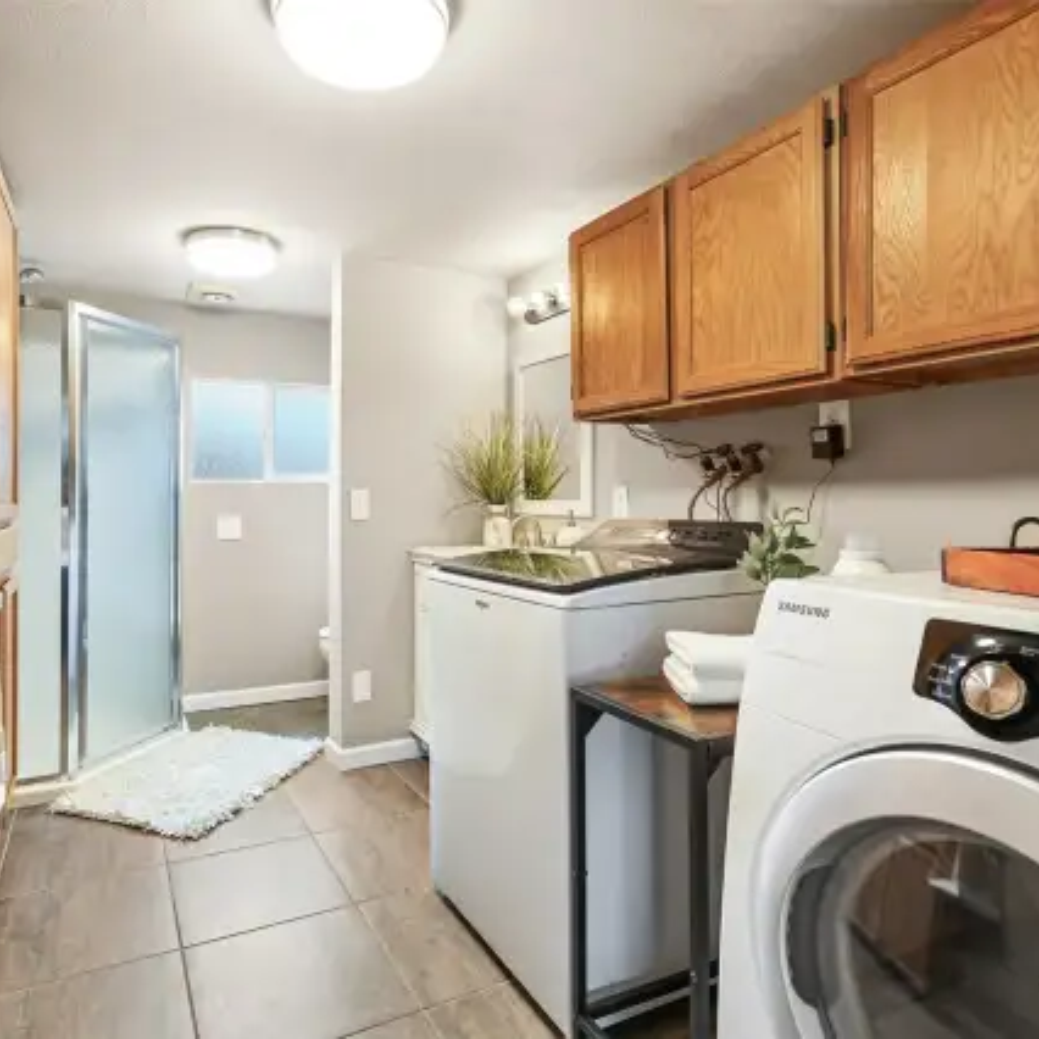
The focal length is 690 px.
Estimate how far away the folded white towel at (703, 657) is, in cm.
132.6
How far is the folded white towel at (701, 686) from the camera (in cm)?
131.5
